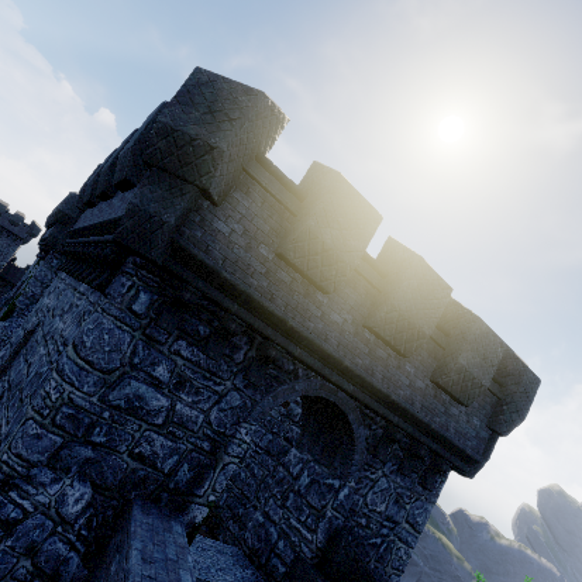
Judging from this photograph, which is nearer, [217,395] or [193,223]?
[193,223]

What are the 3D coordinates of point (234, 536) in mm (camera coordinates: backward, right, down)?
(-13868, -1748, 7583)

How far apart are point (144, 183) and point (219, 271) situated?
71.8 inches

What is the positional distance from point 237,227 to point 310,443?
20.8 ft

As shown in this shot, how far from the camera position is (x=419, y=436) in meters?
10.6

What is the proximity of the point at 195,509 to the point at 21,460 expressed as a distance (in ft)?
9.84

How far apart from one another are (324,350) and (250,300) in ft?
6.26

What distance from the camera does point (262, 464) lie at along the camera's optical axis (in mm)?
14795

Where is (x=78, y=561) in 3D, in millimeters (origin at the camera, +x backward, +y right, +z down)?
(-7012, -3352, 4259)

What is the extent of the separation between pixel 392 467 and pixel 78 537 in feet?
22.7

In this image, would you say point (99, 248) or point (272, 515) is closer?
point (99, 248)

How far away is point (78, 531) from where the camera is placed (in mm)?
6981

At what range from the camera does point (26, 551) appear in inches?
249

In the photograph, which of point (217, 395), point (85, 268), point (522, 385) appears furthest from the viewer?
point (522, 385)

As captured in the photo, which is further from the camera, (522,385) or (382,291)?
(522,385)

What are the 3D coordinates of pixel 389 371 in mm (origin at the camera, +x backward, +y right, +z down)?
(-9815, 2138, 1741)

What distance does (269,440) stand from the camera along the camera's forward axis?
15218 millimetres

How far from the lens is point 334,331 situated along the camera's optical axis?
893 cm

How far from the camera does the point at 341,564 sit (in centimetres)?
925

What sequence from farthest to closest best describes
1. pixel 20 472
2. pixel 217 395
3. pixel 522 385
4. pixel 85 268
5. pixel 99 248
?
1. pixel 522 385
2. pixel 85 268
3. pixel 99 248
4. pixel 217 395
5. pixel 20 472

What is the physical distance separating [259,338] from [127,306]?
2536 mm

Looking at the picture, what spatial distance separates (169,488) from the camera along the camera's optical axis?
793cm

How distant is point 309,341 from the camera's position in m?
8.62
